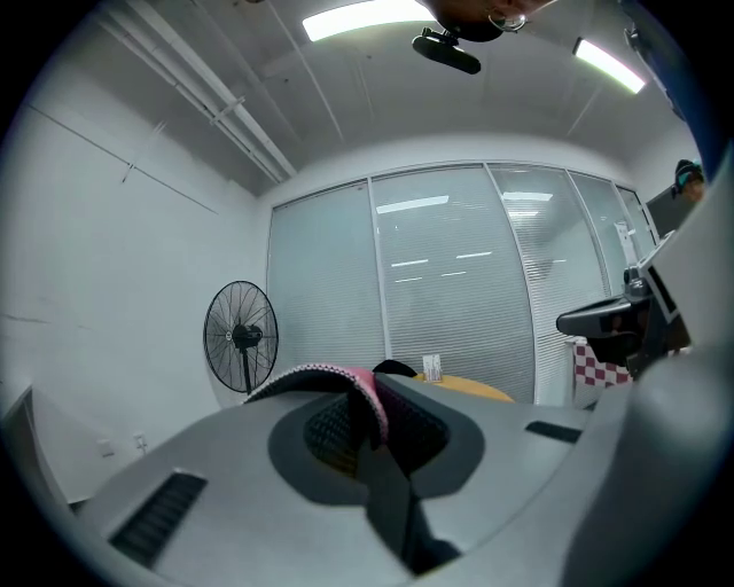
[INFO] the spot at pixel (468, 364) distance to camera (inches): 40.6
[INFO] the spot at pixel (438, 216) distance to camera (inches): 48.0
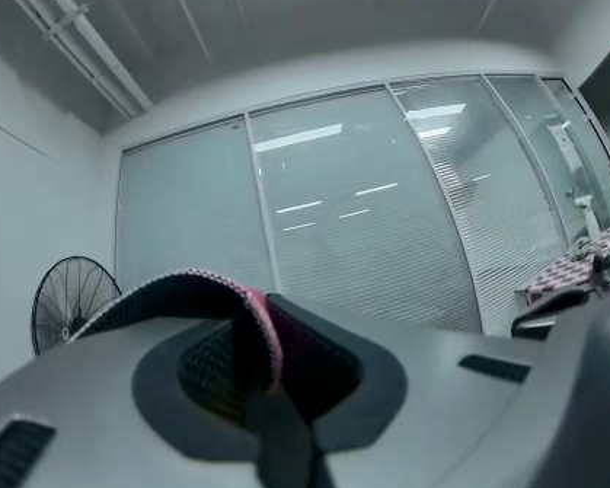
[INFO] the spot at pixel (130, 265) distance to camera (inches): 44.9
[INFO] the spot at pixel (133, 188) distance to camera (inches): 47.5
